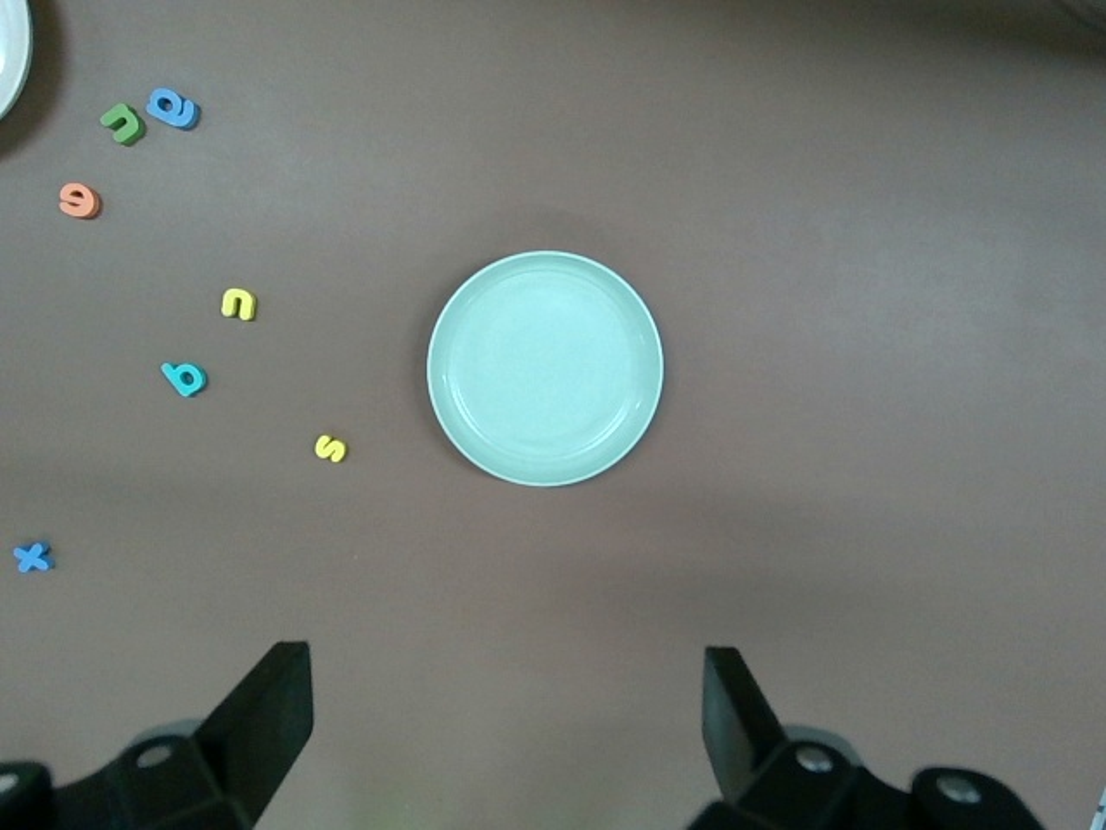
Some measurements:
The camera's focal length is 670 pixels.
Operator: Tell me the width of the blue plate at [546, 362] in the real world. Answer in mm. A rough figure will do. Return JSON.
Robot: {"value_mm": 198}
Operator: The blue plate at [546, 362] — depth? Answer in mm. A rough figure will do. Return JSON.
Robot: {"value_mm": 581}
